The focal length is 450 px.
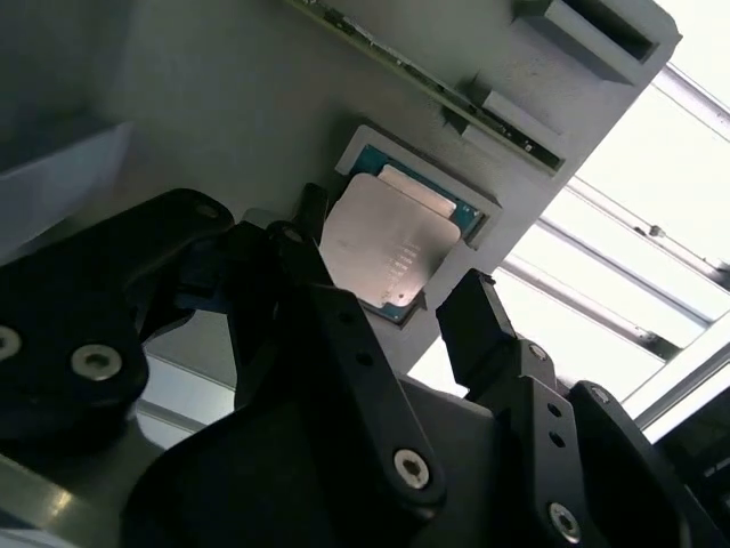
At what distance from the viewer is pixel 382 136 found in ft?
0.471

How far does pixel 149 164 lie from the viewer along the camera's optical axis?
160 mm

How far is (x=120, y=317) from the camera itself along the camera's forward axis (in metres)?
0.068

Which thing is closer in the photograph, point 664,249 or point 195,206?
point 195,206

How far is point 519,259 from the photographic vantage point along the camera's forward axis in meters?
0.184

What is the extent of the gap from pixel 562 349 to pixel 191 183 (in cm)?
17.4

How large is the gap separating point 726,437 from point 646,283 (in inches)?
62.77

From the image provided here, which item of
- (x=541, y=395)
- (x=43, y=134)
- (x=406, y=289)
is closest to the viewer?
(x=541, y=395)

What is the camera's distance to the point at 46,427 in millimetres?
53

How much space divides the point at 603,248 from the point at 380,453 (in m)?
0.158

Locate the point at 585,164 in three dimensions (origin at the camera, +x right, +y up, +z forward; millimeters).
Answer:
(82, 39, 165)

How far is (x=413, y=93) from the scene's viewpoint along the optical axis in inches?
5.79

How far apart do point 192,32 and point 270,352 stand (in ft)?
0.354

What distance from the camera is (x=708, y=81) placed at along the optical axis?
0.151 meters

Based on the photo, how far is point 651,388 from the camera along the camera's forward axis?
21.5 cm

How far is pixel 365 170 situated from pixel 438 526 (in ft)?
0.361

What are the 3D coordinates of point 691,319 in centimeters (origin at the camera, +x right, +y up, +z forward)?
(14.5, -2.1, 19.8)

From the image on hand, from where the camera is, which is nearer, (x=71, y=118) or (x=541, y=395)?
(x=541, y=395)

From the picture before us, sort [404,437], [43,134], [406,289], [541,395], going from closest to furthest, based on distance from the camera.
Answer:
[404,437], [541,395], [43,134], [406,289]

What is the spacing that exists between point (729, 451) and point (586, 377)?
149.7cm

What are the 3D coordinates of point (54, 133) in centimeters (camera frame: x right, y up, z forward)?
(-9.1, 4.1, 13.1)

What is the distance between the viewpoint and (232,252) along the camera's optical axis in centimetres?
10.4

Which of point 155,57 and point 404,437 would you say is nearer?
point 404,437
